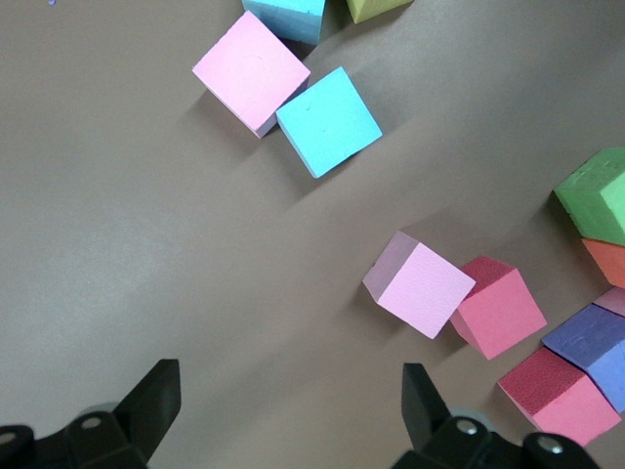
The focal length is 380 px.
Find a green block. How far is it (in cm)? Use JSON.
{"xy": [591, 194], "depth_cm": 31.4}
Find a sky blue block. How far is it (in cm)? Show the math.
Location: (328, 124)
Opposite edges: (293, 146), (361, 101)
Apparent size = √((361 − 293)² + (146 − 101)²) = 82 px
Actual size ≈ 6.1 cm
Distance = focal length × actual size / apparent size = 380 × 6.1 / 82 = 28.3 cm
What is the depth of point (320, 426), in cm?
38.6
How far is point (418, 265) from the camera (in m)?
0.300
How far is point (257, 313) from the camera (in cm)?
36.5
